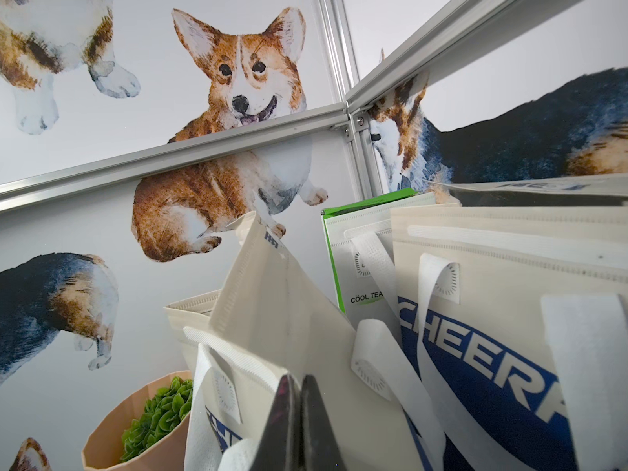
Work out whether the point at (526, 357) or the point at (138, 275) is the more distant one. Reply in plain English.
That would be the point at (138, 275).
How far is the point at (322, 53) away from the point at (298, 26) in centimetres? Reply in plain English.
Somewhere around 5.2 cm.
Which one's further back, the point at (375, 176) or the point at (120, 241)? Reply in plain English.
That would be the point at (375, 176).
From the camera, how far is the point at (337, 64) in centimetres? Reply in plain English.
About 44.7 cm from the camera.
So how far away from us is the point at (298, 26) in this picture in centimetres? Reply in plain English.
About 43.5 cm.
Find the distance between the point at (322, 53) and the camera. In centimetres, please. Reply in plain English.
It's about 45.3 cm away.
Using depth, how far is the point at (337, 64) from the point at (375, 176) in centimetres? Reply in plain English.
About 18.6 cm, straight-line.
how far away is the point at (138, 275) from the point at (526, 357)
In centimetres, please. Reply in plain English.
That's roughly 44.3 cm.
